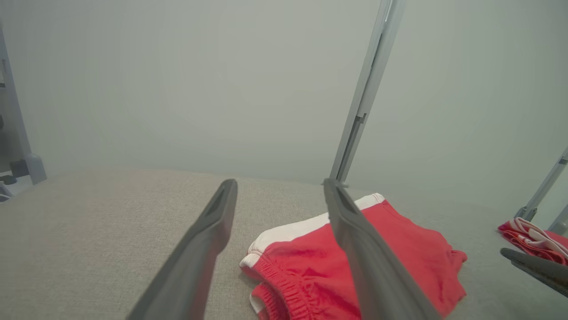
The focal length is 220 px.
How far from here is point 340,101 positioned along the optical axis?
689 millimetres

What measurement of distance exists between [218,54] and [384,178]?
70.9 centimetres

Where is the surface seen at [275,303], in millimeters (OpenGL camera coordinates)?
(-6, -113, -183)

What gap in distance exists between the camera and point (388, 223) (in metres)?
0.35

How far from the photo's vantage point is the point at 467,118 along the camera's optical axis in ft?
2.46

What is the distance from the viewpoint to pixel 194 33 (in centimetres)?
55.8

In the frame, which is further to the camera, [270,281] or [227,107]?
[227,107]

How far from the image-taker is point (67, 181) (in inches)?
13.48

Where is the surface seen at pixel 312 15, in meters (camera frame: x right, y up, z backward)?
(0.077, 0.416, -0.580)

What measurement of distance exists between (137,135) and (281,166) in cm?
45.0

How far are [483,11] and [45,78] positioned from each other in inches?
48.87

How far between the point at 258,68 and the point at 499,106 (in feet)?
2.78

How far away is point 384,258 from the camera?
0.06 metres

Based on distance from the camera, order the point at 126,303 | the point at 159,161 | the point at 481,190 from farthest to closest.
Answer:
1. the point at 481,190
2. the point at 159,161
3. the point at 126,303

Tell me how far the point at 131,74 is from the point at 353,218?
71.4cm

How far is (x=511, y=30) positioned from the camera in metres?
0.63

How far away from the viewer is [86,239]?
241mm

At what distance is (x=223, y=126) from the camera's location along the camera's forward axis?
670 millimetres

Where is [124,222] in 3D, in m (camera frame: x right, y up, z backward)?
(-0.203, -0.066, -0.273)

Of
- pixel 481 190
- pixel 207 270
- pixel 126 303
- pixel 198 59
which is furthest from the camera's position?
pixel 481 190

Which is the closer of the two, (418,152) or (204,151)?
(204,151)

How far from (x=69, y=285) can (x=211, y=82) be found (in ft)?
1.81

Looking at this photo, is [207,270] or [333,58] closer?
[207,270]
